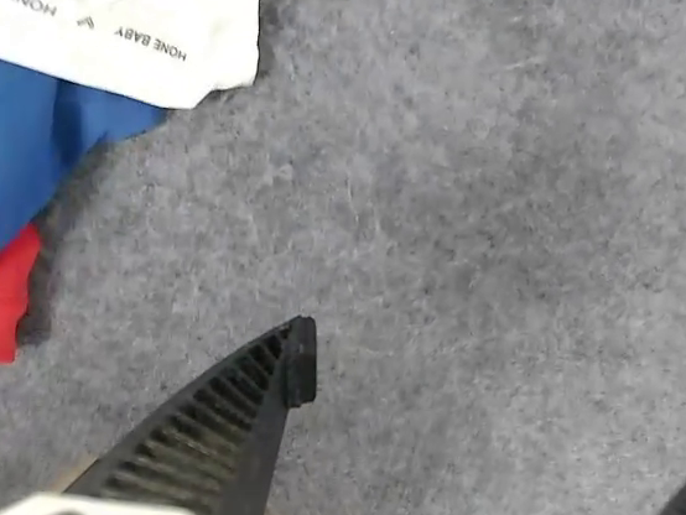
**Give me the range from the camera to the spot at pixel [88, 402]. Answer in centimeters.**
22.8 cm

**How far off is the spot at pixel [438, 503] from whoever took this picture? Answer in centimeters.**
25.8 cm

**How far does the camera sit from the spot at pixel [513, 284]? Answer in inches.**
10.1 in

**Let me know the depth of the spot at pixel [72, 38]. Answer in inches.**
8.3 in

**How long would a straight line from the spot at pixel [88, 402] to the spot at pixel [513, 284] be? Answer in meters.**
0.189 m

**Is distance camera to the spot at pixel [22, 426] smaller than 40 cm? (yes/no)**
yes

